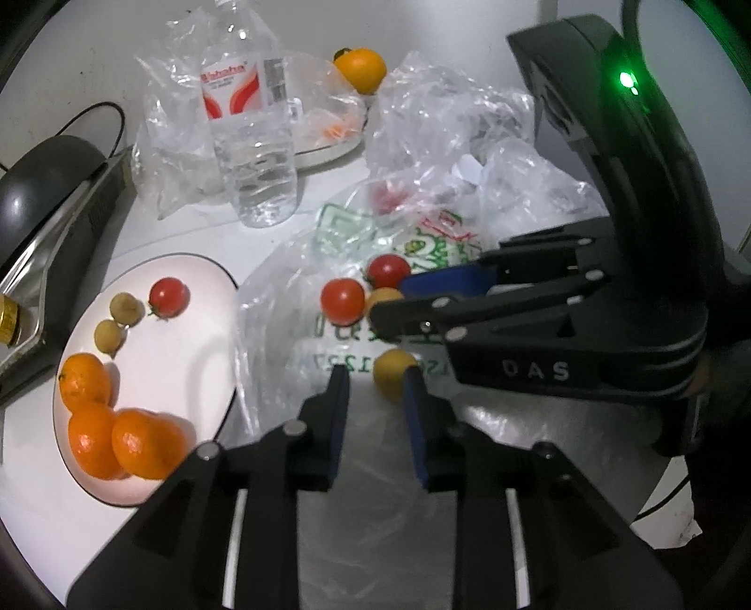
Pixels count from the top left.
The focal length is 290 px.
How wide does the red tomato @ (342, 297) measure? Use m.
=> 0.026
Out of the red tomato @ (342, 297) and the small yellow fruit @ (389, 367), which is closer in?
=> small yellow fruit
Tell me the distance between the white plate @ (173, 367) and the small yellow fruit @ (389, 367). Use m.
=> 0.135
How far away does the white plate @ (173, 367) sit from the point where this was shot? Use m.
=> 0.146
